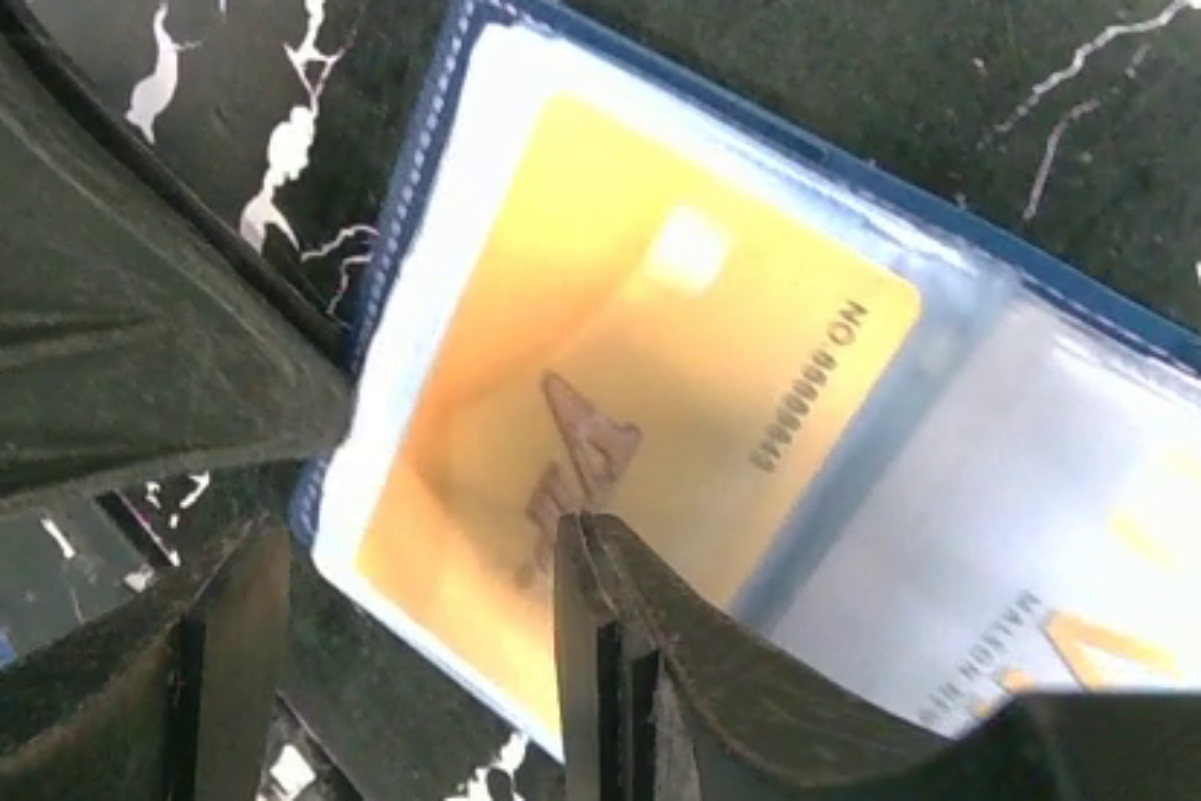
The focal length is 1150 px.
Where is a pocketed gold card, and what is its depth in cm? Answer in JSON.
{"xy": [662, 349], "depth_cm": 14.8}
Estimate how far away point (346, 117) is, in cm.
18.3
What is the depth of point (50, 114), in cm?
13.2
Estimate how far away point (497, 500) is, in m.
0.170
